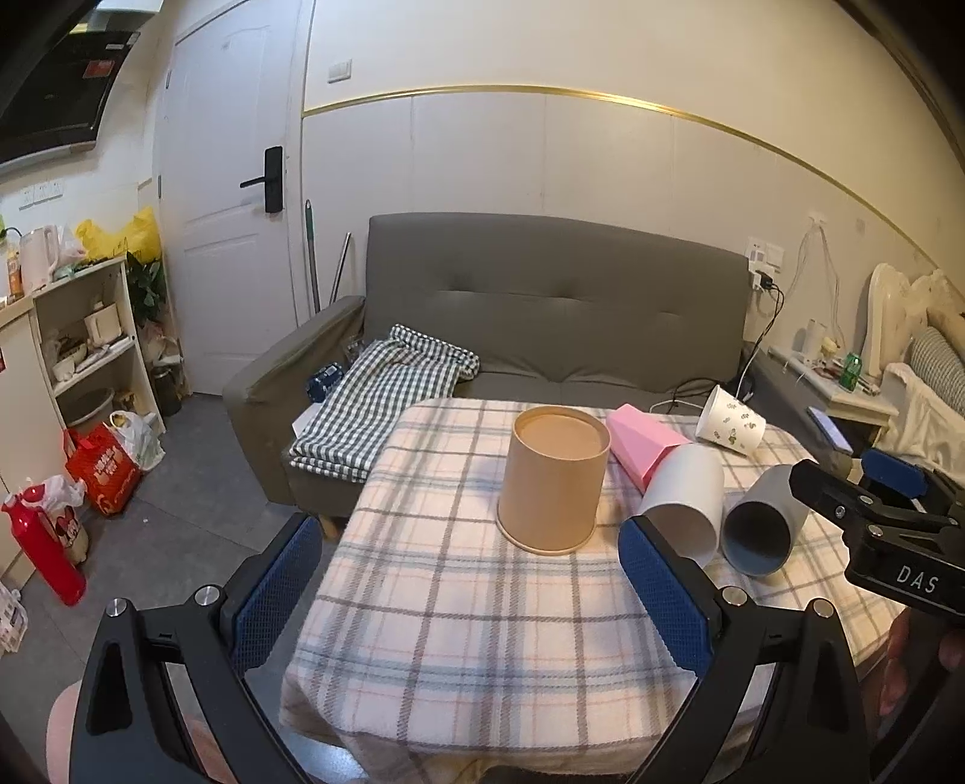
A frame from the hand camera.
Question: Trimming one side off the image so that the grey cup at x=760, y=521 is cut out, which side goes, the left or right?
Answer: right

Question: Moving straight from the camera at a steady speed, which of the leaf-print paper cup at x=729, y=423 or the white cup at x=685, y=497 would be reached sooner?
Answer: the white cup

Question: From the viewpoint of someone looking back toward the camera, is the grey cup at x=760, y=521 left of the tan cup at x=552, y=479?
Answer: yes

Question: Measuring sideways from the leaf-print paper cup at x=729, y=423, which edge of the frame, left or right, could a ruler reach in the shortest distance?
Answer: right

